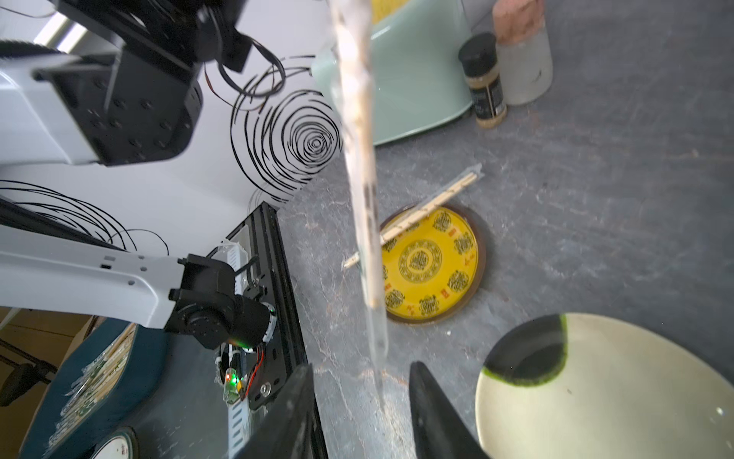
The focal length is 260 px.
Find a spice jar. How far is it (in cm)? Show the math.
Location: (483, 91)
Opposite edges: (466, 83), (499, 77)
Span in the image = sqrt((499 - 466)^2 + (83 - 77)^2) = 34 px
Physical span ≈ 3.9 cm
Depth = focal length * physical span / span in the image = 260 * 3.9 / 34 = 29.8 cm
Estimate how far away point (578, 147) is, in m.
0.282
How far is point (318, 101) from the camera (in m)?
0.548
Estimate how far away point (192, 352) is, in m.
0.479
